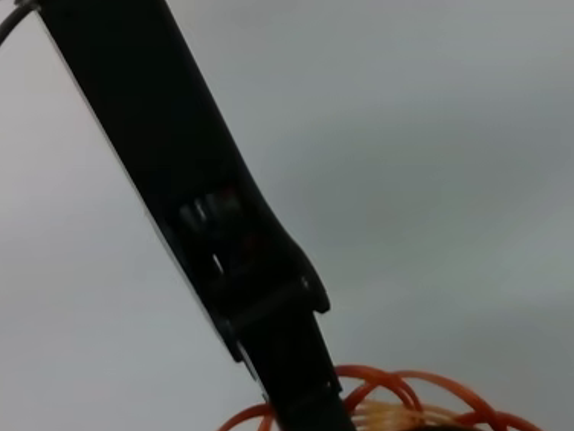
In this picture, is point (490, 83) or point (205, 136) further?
point (490, 83)

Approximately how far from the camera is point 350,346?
0.37 meters

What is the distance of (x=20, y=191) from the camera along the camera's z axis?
39.6cm

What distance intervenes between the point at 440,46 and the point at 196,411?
18.4cm

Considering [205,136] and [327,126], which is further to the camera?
[327,126]

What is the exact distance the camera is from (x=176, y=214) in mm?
187

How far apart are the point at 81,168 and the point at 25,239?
38mm

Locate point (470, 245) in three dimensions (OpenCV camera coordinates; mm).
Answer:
(73, 12, 381)

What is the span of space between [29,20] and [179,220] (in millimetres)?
260

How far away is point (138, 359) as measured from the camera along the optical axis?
0.38 meters

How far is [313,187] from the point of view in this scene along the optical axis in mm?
395

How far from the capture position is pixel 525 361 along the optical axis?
0.36m

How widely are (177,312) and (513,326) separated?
132 mm

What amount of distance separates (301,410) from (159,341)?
0.568ft

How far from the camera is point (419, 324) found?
374 mm

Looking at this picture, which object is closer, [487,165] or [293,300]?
[293,300]

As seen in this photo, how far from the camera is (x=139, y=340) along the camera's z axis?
377 millimetres

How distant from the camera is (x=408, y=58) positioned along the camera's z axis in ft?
1.34

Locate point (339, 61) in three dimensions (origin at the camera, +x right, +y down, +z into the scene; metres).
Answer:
(0.022, -0.066, 0.410)

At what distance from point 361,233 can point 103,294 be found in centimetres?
10.8

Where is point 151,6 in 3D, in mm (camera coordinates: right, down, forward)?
(-24, -37, 169)
